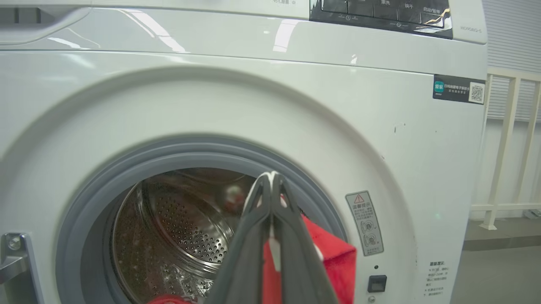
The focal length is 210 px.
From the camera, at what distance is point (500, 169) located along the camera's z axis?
992mm

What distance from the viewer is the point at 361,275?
203 mm

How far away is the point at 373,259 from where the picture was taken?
0.659 feet
